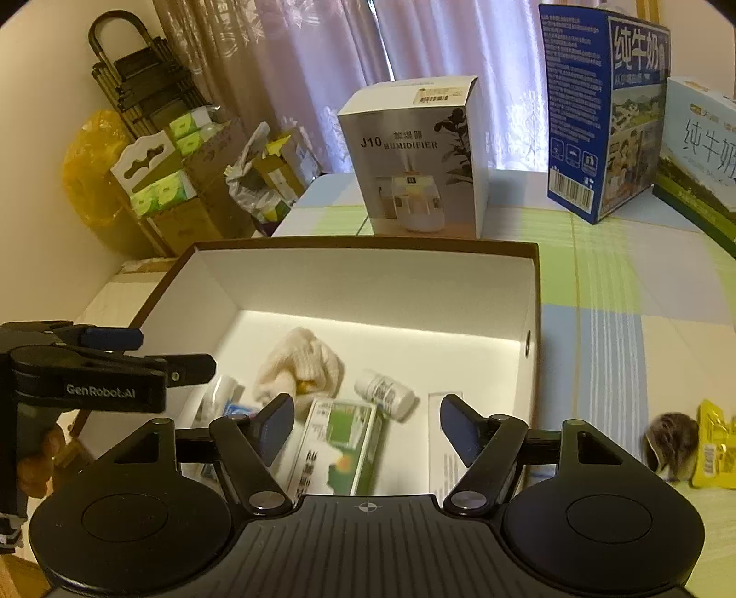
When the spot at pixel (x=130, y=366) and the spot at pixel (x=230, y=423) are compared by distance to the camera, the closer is the spot at pixel (x=230, y=423).
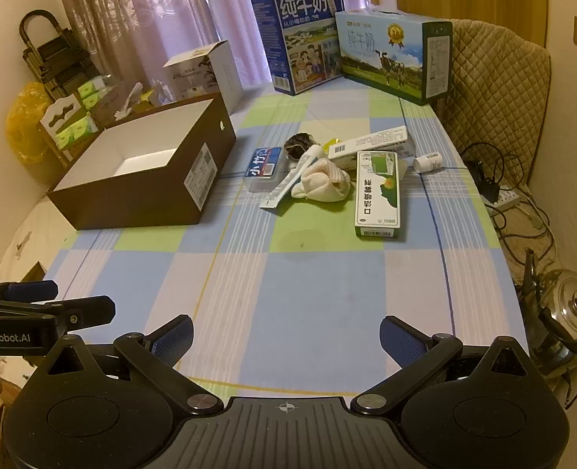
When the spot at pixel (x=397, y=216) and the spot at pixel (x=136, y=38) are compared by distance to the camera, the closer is the spot at pixel (x=397, y=216).
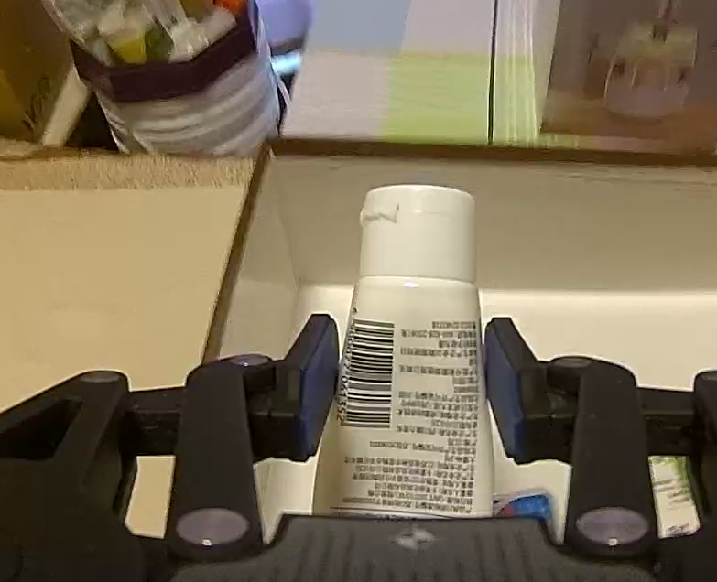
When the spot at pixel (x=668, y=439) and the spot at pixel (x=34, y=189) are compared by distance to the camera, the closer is the spot at pixel (x=668, y=439).
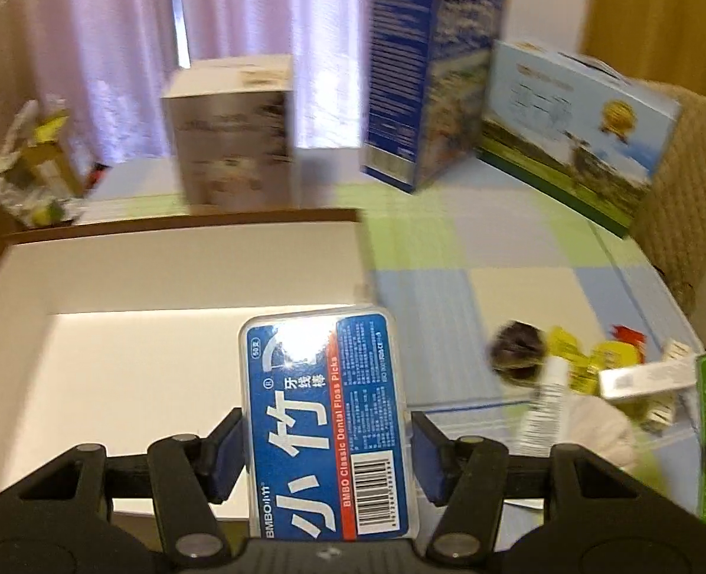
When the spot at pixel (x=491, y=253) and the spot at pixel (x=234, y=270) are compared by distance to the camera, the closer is the spot at pixel (x=234, y=270).
